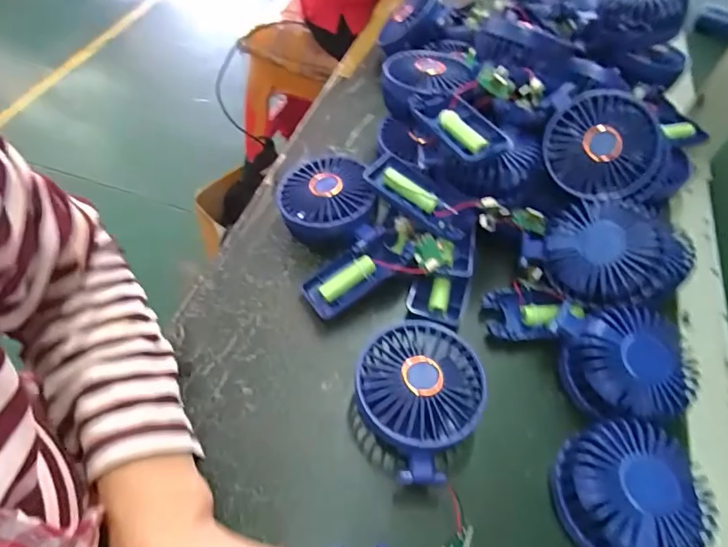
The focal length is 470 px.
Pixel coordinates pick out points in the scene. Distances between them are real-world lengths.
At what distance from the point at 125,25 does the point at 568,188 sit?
1977 mm

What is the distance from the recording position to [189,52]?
5.510 ft

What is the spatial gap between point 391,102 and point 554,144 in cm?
17.0

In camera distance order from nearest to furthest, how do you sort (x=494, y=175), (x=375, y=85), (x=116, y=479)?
1. (x=116, y=479)
2. (x=494, y=175)
3. (x=375, y=85)

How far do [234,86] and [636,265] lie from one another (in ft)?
3.31

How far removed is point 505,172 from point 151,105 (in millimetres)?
1695

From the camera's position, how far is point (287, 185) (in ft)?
1.37

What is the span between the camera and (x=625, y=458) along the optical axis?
0.29 m

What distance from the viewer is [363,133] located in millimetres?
523

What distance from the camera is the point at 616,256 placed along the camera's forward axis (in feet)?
1.12

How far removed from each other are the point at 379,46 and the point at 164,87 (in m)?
1.42

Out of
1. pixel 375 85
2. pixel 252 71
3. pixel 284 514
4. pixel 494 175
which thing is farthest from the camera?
pixel 252 71

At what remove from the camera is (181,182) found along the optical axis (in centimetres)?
170.0

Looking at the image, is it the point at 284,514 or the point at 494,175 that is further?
the point at 494,175

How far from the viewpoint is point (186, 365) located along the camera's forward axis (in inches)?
13.88

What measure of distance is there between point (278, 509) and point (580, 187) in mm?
332

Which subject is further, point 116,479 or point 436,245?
point 436,245

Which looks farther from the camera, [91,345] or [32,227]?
[91,345]

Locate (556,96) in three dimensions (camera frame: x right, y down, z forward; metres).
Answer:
(0.166, -0.153, 0.404)

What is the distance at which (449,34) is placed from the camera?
537 mm

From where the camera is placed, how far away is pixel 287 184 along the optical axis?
417 mm

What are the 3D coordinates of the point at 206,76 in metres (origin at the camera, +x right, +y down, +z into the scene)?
(-0.555, -0.692, 1.648)

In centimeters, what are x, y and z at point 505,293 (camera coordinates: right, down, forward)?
(11.9, 1.7, 39.5)
